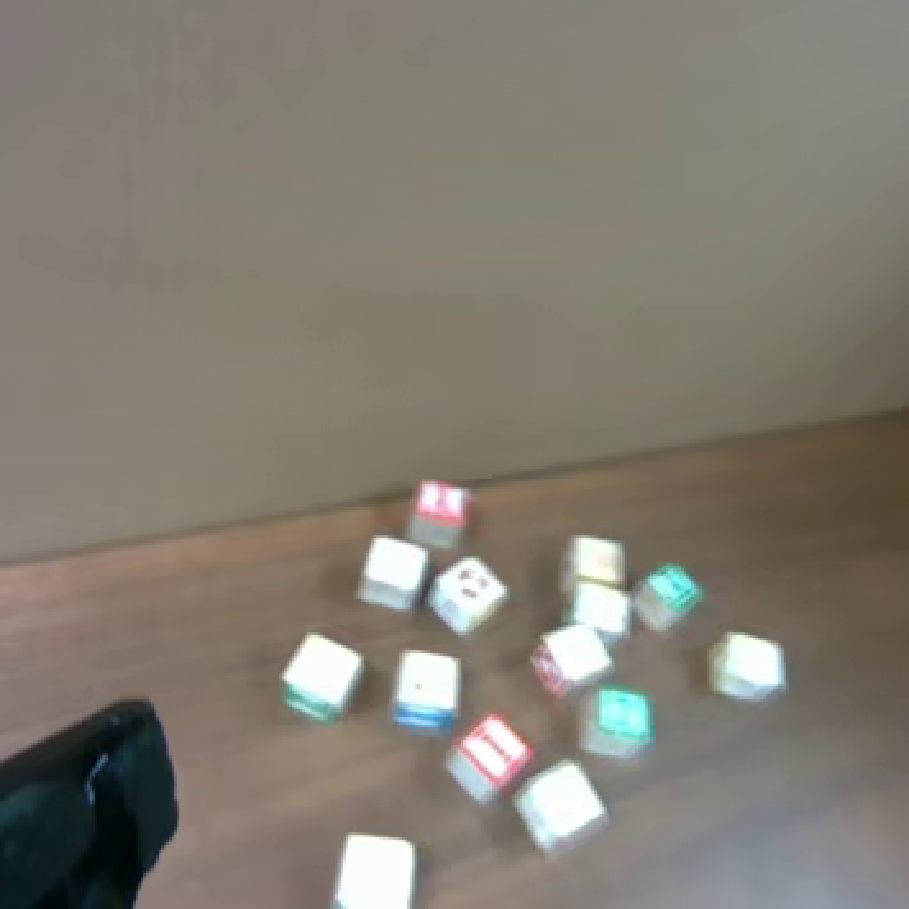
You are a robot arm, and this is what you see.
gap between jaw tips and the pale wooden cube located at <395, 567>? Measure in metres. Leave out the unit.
0.426
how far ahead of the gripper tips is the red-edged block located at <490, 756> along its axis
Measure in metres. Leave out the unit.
0.259
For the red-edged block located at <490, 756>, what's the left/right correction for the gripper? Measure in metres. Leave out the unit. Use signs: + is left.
0.047
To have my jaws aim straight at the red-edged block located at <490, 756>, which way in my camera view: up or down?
down
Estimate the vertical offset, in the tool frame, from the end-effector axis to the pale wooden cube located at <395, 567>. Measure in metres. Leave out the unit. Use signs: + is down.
0.214
